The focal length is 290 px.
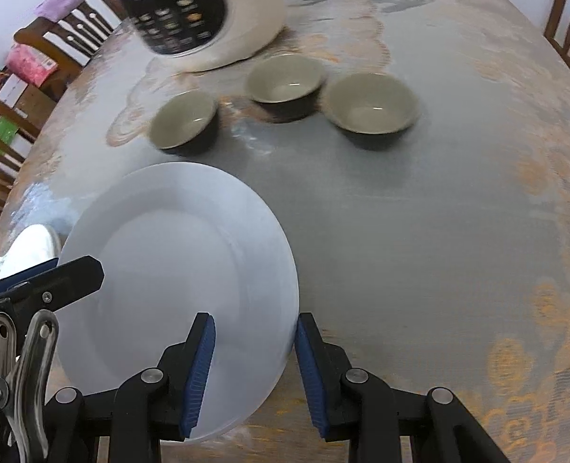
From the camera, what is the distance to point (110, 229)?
6.08 inches

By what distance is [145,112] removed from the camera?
0.271m

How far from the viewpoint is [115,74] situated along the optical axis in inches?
13.71

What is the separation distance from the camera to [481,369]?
4.74 inches

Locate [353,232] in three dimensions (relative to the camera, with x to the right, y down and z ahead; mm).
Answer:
(40, 0, 168)

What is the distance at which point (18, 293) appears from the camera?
77mm

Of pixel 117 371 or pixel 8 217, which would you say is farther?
pixel 8 217

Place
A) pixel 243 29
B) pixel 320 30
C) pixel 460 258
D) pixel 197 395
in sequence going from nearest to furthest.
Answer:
pixel 197 395 → pixel 460 258 → pixel 243 29 → pixel 320 30

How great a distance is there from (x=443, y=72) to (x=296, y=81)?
5.29 inches

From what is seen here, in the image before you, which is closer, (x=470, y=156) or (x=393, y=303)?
(x=393, y=303)

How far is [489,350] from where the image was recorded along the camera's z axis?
12.3 cm

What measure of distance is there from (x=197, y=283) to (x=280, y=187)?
85 mm

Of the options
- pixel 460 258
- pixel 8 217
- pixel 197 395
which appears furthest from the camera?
pixel 8 217

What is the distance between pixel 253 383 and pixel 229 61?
0.279 m

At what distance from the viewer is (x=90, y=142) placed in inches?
11.12

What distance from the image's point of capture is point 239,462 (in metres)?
0.127

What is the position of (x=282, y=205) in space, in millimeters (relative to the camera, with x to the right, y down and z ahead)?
(-2, -17, 186)

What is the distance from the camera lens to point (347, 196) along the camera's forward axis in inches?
7.01

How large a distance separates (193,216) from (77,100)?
415mm

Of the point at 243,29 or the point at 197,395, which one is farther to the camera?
the point at 243,29

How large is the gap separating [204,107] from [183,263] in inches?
5.30

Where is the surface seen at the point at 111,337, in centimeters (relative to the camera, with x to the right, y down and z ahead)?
(-9.6, 5.9, 13.5)

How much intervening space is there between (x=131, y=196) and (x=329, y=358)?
13.8cm
